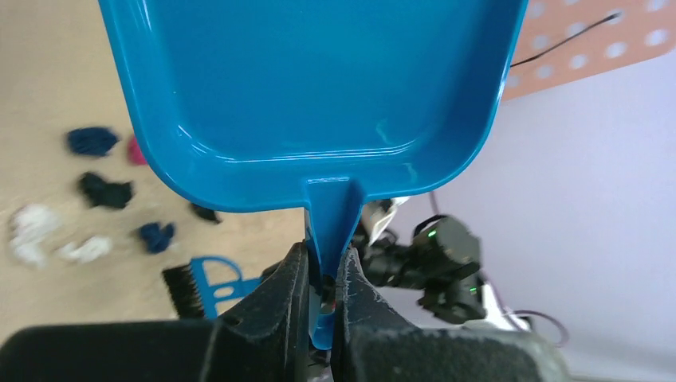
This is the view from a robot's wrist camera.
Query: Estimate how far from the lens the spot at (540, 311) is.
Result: About 32.7 inches
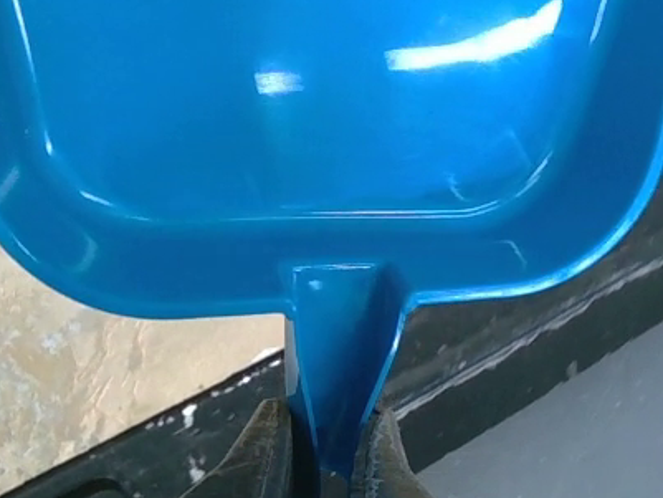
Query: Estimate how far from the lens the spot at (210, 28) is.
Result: About 4.8 inches
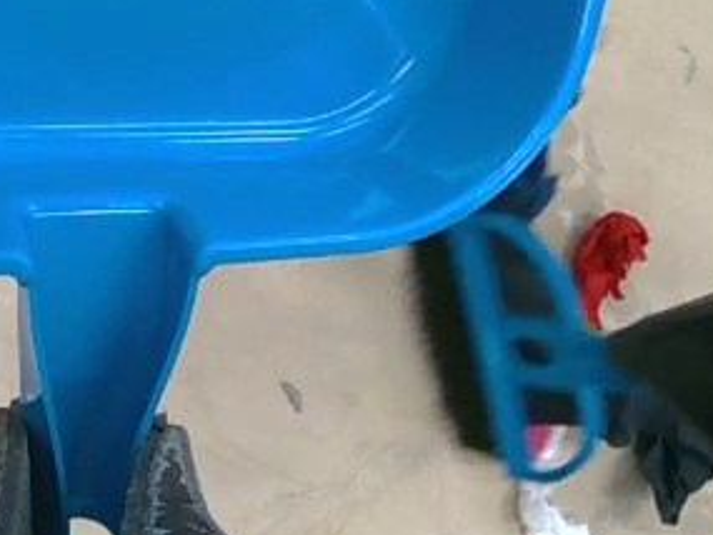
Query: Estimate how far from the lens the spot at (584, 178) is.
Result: About 20.7 inches
